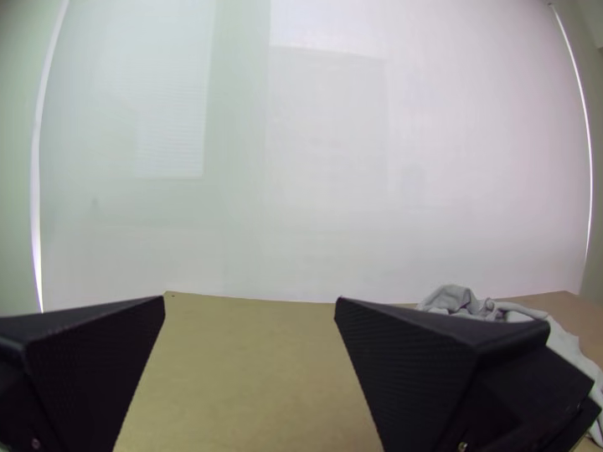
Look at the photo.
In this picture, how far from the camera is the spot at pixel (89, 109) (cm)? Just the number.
48.9
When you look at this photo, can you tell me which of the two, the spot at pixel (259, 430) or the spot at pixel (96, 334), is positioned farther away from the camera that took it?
spot at pixel (259, 430)
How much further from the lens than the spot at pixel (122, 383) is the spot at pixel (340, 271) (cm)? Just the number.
52.3
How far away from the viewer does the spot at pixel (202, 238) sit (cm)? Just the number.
54.8
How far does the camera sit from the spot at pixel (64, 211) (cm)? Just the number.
50.3
